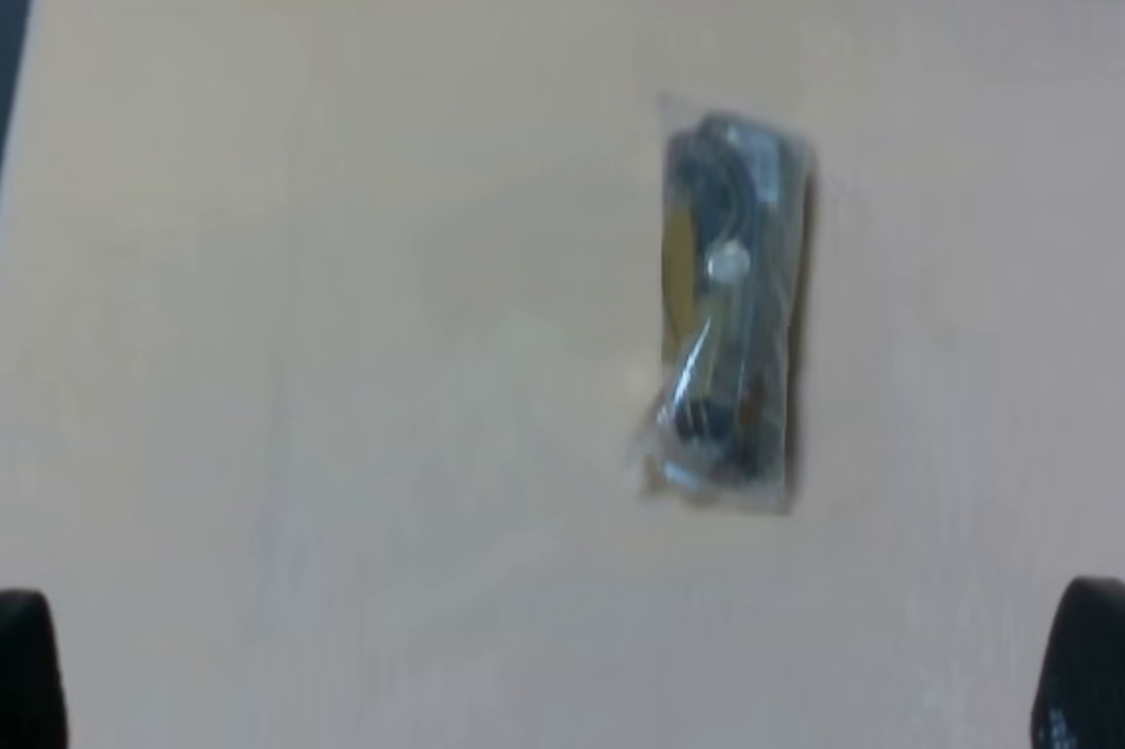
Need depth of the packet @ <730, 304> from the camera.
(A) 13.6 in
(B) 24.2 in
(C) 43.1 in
A
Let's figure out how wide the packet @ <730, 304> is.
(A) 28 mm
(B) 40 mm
B
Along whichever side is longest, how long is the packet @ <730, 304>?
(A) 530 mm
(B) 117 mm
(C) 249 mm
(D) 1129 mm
B
